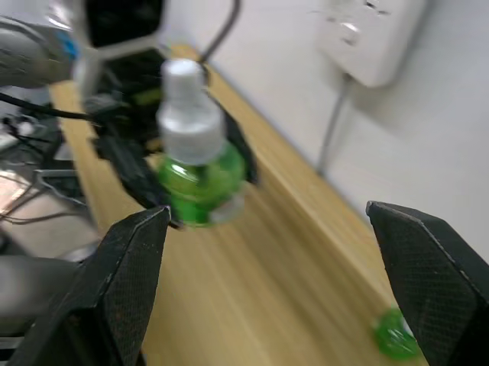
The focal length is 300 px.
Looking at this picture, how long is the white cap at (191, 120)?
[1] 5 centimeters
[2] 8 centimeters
[1] 5 centimeters
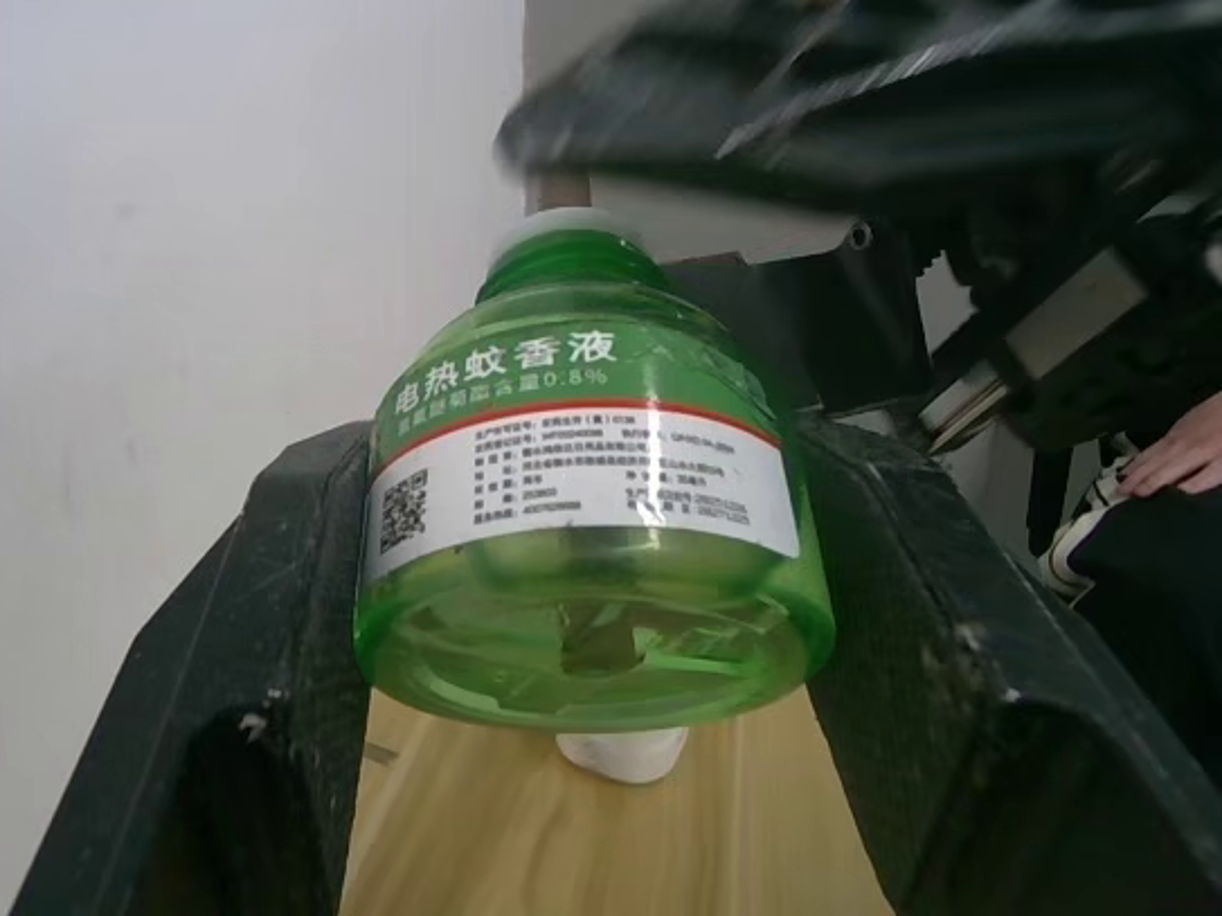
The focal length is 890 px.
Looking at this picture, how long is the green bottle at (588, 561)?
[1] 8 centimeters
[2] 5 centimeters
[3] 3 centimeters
[2] 5 centimeters
